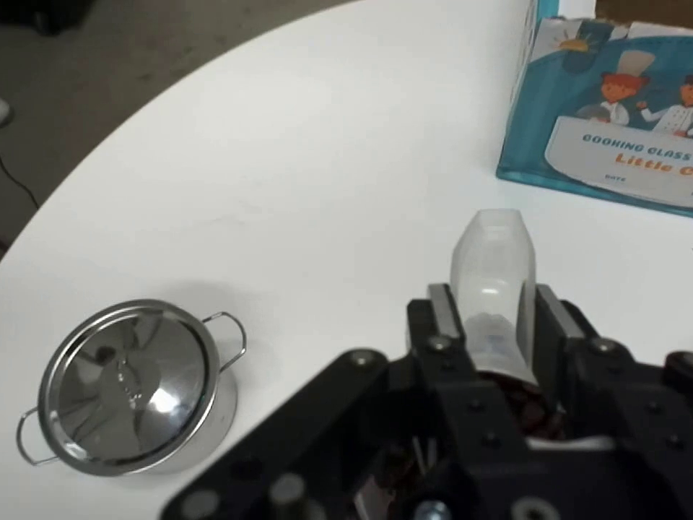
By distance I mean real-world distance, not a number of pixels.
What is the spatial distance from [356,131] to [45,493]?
34.5 cm

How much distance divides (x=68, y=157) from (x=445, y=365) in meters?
1.46

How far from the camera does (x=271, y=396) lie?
0.37m

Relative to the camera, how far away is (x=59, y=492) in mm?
354

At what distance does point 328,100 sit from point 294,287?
0.589ft

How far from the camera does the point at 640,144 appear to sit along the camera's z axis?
350 mm

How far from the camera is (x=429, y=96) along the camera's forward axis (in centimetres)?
46.9

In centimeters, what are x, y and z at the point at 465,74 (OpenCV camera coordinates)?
(10.9, -17.0, 47.7)

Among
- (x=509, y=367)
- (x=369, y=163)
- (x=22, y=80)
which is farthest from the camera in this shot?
(x=22, y=80)

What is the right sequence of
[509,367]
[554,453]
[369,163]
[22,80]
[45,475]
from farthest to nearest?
[22,80] > [369,163] > [45,475] > [509,367] > [554,453]

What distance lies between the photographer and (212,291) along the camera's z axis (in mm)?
404

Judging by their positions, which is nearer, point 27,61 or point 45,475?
point 45,475

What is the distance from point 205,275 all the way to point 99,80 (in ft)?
4.23

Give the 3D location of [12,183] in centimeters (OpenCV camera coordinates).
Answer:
(-80.4, -18.4, 135.0)

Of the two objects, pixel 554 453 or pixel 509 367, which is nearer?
pixel 554 453

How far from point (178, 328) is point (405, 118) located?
26.3 cm

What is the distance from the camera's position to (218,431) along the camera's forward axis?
1.082 feet

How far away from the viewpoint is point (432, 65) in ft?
1.59

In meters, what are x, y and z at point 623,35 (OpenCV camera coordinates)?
(0.153, -0.124, 0.282)

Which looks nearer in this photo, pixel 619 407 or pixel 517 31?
pixel 619 407

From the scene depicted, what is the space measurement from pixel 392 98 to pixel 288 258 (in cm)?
17.7

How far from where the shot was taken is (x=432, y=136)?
451 millimetres

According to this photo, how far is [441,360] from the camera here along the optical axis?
0.12 m
